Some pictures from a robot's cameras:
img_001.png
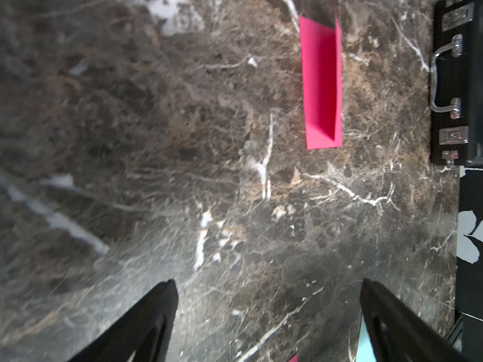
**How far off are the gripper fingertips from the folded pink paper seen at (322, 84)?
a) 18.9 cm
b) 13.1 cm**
a) 18.9 cm

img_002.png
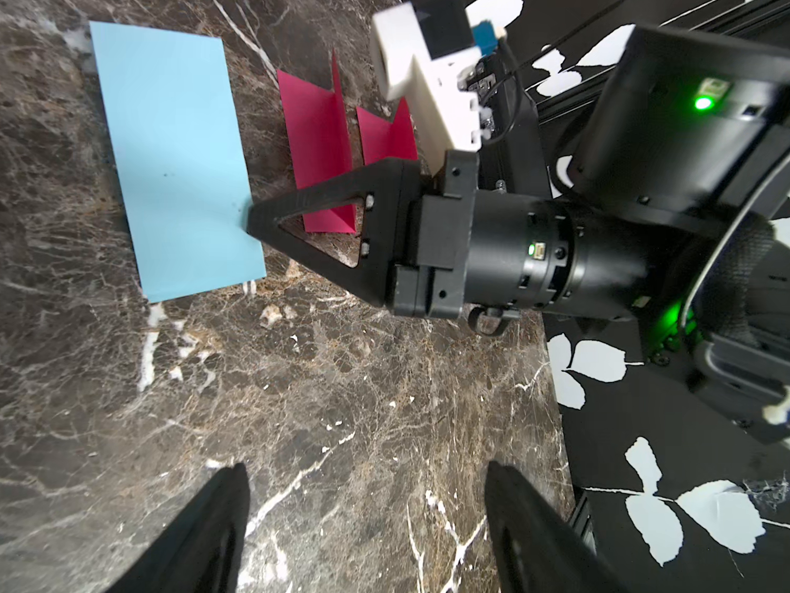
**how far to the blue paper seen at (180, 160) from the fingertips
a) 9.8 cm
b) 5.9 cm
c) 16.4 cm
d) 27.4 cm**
c) 16.4 cm

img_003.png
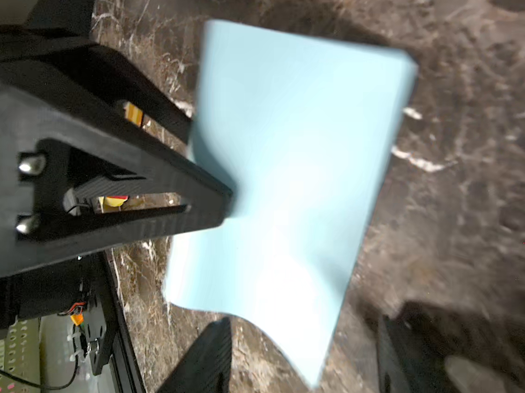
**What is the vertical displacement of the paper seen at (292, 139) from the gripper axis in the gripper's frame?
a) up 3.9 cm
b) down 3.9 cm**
a) up 3.9 cm

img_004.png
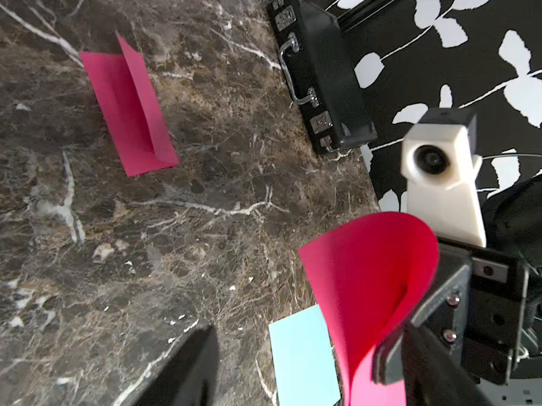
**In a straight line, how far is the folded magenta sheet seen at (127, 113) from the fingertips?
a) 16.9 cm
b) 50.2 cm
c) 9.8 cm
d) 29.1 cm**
d) 29.1 cm

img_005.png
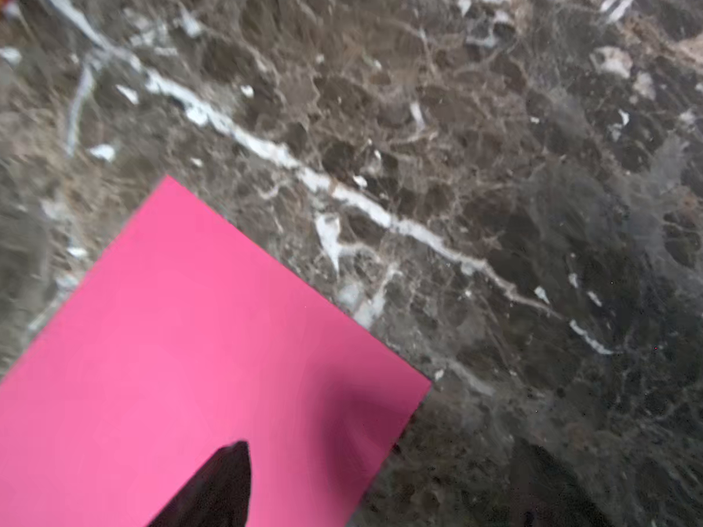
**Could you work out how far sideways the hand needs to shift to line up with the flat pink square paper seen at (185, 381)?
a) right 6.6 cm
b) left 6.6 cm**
b) left 6.6 cm

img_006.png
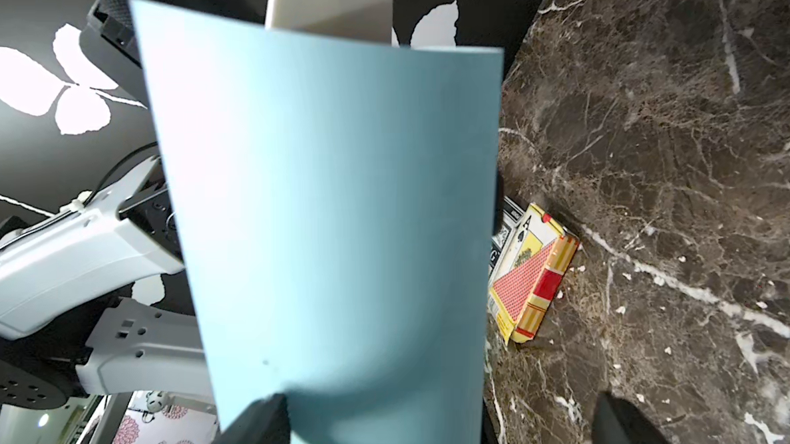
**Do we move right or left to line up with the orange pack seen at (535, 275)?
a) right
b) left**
a) right

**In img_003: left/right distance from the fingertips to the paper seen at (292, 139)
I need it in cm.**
Left 0.4 cm

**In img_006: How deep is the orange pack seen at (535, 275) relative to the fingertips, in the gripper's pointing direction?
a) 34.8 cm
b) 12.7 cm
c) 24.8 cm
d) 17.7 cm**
c) 24.8 cm

